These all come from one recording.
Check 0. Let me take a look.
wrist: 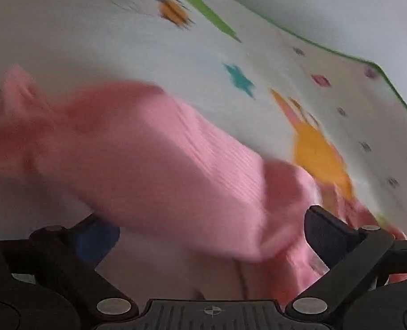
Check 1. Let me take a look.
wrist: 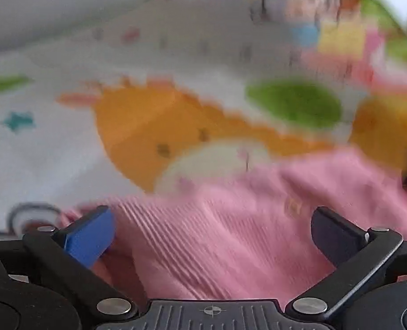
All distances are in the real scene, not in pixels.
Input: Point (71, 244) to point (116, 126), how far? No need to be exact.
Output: 23 centimetres
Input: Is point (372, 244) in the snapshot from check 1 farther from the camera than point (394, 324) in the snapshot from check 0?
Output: yep
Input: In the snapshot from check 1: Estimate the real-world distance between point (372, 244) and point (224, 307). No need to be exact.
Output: 5 centimetres
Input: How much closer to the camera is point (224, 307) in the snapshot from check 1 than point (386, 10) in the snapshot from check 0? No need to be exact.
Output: 66 centimetres
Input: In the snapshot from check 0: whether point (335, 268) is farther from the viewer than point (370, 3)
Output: nope
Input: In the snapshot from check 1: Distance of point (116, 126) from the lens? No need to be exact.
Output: 31 centimetres
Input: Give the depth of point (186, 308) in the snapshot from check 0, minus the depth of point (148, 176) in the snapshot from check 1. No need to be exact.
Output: -21 centimetres
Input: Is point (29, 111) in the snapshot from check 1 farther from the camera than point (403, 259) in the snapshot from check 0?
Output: yep
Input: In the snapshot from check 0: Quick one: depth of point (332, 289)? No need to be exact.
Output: 7 centimetres
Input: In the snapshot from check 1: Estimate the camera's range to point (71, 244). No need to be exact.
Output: 10 centimetres
